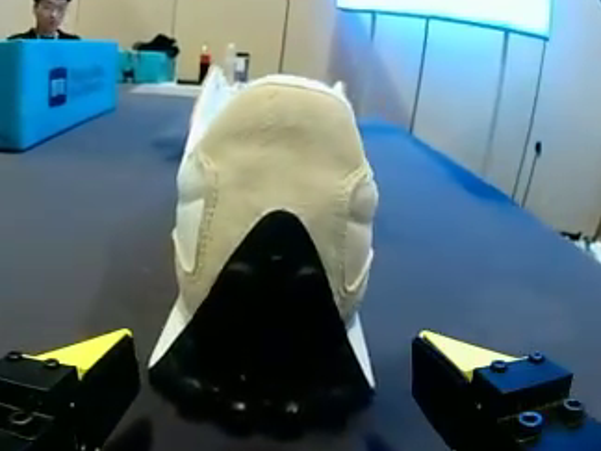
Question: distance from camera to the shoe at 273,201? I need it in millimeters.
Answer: 109

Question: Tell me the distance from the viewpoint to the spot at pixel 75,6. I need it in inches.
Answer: 85.7

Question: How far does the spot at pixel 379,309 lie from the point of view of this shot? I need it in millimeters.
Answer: 224

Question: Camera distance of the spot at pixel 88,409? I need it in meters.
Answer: 0.073

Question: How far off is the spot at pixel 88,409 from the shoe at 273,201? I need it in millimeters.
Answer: 73

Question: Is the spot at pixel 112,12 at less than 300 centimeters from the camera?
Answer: Yes

